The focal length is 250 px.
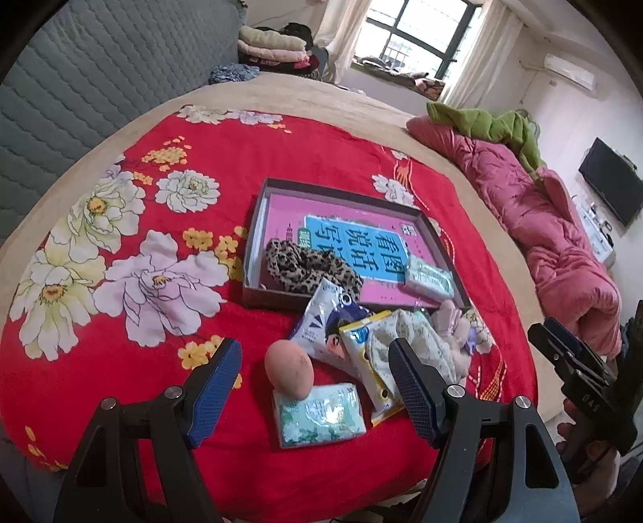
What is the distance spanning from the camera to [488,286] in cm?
40.9

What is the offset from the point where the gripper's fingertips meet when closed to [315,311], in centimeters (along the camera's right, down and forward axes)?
(-0.1, -0.2, 9.7)

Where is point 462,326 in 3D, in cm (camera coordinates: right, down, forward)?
(16.1, 5.6, 23.8)

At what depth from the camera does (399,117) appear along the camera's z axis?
3.933 ft

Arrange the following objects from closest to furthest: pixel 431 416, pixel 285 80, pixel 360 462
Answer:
1. pixel 431 416
2. pixel 360 462
3. pixel 285 80

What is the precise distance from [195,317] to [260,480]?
0.161 metres

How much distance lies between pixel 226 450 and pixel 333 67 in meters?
2.771

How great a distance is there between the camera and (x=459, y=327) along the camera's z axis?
238 millimetres

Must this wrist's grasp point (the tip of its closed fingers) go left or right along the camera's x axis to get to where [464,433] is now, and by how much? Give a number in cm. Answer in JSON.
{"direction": "right", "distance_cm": 4.4}

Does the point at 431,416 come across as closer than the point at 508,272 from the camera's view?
Yes

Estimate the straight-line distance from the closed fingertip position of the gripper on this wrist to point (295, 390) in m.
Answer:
0.072

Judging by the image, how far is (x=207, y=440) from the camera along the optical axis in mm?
161

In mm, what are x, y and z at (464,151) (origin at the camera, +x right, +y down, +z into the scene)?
(638, -541, 839)

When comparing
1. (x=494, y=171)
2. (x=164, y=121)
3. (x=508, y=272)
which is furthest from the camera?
(x=494, y=171)

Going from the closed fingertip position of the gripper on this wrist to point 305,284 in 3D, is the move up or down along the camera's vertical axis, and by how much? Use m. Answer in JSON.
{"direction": "up", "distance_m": 0.026}

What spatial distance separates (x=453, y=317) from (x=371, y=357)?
0.112m

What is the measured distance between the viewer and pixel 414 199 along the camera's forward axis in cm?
51.5

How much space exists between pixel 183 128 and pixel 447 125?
3.402 feet

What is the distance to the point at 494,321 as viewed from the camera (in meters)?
0.357

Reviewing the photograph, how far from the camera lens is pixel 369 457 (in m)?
0.188

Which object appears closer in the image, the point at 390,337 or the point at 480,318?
the point at 390,337

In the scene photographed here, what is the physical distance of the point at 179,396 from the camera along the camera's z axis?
0.069 meters

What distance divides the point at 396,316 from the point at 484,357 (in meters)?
0.192

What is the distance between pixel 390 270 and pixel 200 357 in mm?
273

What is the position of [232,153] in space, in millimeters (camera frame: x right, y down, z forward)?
(-168, -242, 428)

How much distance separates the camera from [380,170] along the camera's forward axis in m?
0.559

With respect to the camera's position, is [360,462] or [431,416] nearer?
[431,416]
